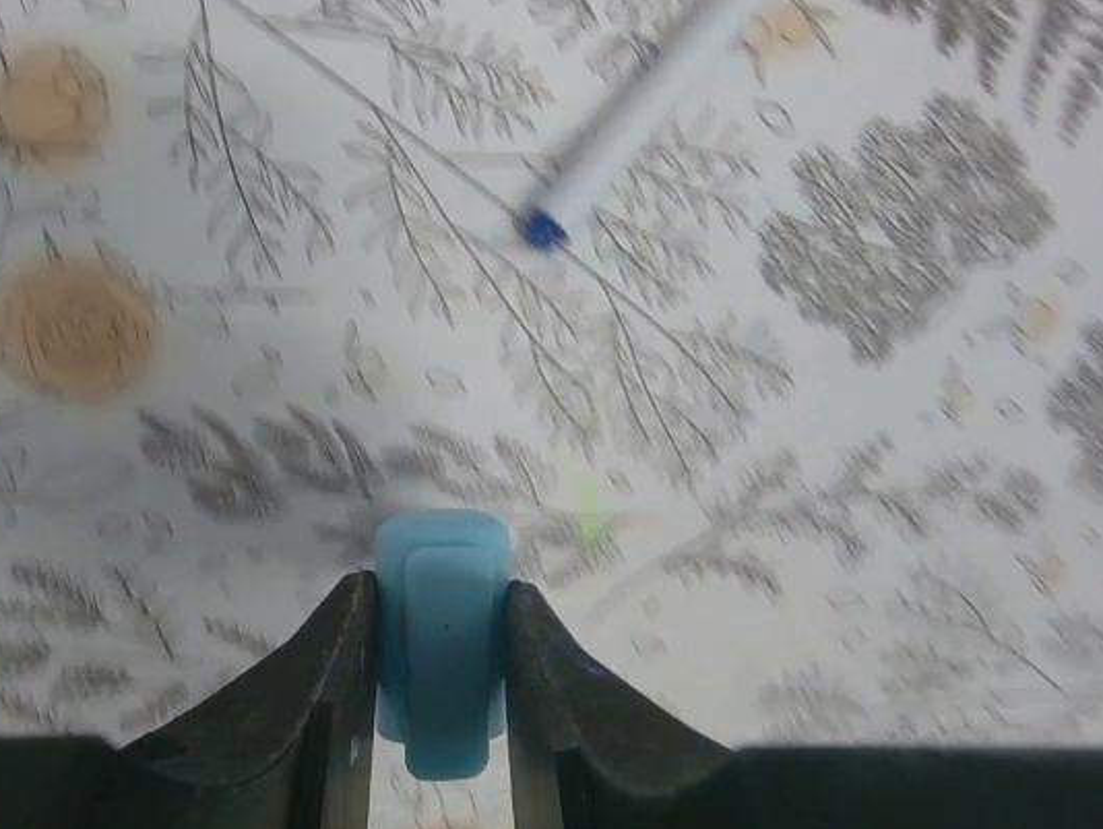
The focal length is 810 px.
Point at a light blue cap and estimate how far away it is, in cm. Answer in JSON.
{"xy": [440, 637], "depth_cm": 13.4}
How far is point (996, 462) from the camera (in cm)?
20.8
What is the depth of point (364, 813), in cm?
11.7
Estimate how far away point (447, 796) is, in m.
0.203
